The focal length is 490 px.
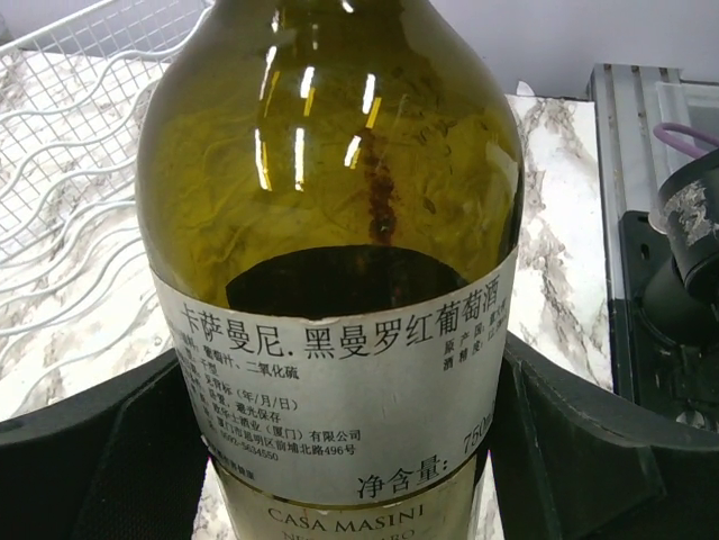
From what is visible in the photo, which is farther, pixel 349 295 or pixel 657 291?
pixel 657 291

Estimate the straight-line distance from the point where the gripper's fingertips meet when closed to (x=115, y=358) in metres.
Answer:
0.296

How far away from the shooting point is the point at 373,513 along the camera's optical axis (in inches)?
3.83

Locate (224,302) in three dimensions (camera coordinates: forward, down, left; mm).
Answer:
(77, 5, 21)

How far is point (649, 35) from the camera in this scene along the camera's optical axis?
1.613 ft

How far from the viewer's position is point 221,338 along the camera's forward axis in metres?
0.080

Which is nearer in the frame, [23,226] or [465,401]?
[465,401]

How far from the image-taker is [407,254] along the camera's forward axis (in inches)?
2.93

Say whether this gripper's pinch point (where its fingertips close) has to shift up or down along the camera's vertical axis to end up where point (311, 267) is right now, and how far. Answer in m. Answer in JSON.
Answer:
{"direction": "up", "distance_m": 0.021}

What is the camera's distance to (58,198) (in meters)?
0.474

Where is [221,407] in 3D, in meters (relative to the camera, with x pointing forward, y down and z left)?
(0.090, 0.025, 0.025)

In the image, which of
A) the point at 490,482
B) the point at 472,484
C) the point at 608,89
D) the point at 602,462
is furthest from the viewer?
the point at 608,89

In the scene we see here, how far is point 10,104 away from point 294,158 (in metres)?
0.645

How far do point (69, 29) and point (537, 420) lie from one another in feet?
2.433

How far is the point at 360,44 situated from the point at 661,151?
0.489 meters

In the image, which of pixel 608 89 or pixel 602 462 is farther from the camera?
pixel 608 89

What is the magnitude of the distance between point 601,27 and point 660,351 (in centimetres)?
34.9

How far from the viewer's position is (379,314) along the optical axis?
75 millimetres

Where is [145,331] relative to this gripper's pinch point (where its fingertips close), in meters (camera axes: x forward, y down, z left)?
(0.238, 0.028, 0.166)

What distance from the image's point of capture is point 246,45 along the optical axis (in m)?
0.075

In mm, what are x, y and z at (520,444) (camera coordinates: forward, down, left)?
(101, 37, -34)

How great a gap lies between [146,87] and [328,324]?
585 mm

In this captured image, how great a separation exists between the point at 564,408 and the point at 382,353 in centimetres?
3.4

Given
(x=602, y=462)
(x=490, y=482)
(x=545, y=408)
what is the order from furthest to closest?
1. (x=490, y=482)
2. (x=545, y=408)
3. (x=602, y=462)

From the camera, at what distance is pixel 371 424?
0.085 metres

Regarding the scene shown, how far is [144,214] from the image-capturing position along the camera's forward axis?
85mm

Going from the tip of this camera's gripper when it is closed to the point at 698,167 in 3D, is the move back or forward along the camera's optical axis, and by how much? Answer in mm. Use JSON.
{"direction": "forward", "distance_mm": 125}
